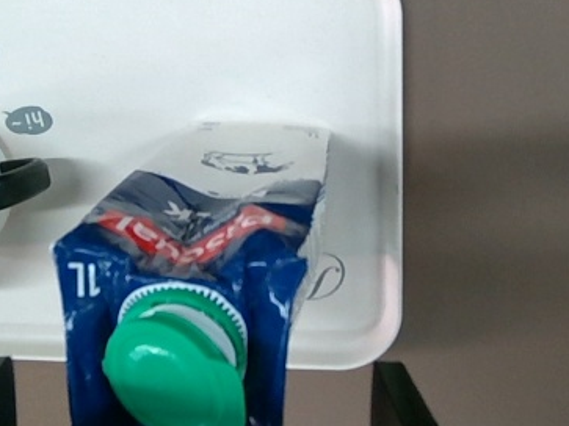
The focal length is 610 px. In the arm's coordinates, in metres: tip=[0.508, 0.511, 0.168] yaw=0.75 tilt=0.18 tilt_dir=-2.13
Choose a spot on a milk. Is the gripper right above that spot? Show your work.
Milk: pixel (188, 295)
Spot straight below the gripper: (199, 376)
Error right in the picture ≈ 0.003 m
Error up in the picture ≈ 0.031 m
Picture right, in the arm's axes = (cos(yaw), sin(yaw)) = (cos(0.75), sin(0.75)) = (0.732, 0.682)
Picture up, in the arm's axes = (-sin(yaw), cos(yaw)) = (-0.682, 0.732)
Move = error right · picture right + error up · picture up = 0.003 · (0.732, 0.682) + 0.031 · (-0.682, 0.732) = (-0.019, 0.025) m
Target = tip + move = (0.508, 0.511) + (-0.019, 0.025) = (0.489, 0.536) m
Distance to move = √((-0.019)² + 0.025²) = 0.031 m
Lined up (within 0.02 m)? 0.031 ≥ 0.02, so no
